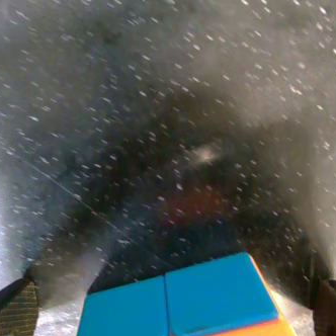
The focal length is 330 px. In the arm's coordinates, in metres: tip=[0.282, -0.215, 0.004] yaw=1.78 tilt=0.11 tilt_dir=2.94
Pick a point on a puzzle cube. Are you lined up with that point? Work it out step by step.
Puzzle cube: pixel (185, 314)
Going straight down, the gripper lands at: (155, 286)
Error right in the image: about 0.007 m
Error up in the image: about 0.006 m, after correcting for the viewing angle (in raw pixels, the point is below the landing spot)
Image right, in the arm's axes = (cos(yaw), sin(yaw)) = (cos(1.78), sin(1.78)) = (-0.208, 0.978)
Image up, in the arm's axes = (-sin(yaw), cos(yaw)) = (-0.978, -0.208)
Move = error right * image right + error up * image up = 0.007 * (-0.208, 0.978) + 0.006 * (-0.978, -0.208) = (-0.007, 0.006) m
New position = tip + move = (0.282, -0.215) + (-0.007, 0.006) = (0.275, -0.209) m
Distance to move = sqrt((-0.007)^2 + 0.006^2) = 0.009 m
Lined up (within 0.02 m)? 0.009 < 0.02, so yes
